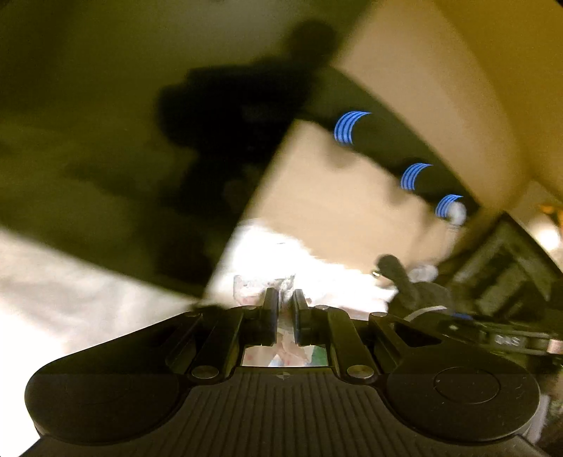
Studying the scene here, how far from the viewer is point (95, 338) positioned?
0.215 metres

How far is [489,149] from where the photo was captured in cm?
39.6

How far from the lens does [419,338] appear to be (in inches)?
2.94

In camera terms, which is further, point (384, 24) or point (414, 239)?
point (414, 239)

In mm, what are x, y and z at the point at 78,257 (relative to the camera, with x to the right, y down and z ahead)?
(-221, 26, 219)

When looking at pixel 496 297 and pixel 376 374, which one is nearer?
pixel 376 374

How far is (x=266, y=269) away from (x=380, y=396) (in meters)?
0.343

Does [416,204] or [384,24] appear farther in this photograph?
[416,204]

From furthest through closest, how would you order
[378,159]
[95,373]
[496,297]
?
[496,297] → [378,159] → [95,373]

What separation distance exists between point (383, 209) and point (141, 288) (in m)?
0.412

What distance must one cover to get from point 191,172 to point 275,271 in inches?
8.65

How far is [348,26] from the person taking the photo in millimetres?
244

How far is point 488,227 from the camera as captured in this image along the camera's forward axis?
21.64 inches

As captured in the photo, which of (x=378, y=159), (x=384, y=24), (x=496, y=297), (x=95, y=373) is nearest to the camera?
(x=95, y=373)

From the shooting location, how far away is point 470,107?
0.334 m

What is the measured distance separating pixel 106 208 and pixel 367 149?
340 mm

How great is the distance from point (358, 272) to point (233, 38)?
0.489m

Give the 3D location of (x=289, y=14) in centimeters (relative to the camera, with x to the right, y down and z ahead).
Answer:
(0.6, -25.1, 22.5)

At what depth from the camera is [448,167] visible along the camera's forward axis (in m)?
0.404

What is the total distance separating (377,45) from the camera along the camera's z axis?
0.865 feet

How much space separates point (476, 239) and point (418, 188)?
34.2 cm

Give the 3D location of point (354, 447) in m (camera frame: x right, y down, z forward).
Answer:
(0.014, 0.043, 0.038)

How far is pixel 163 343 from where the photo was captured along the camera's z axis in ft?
0.236
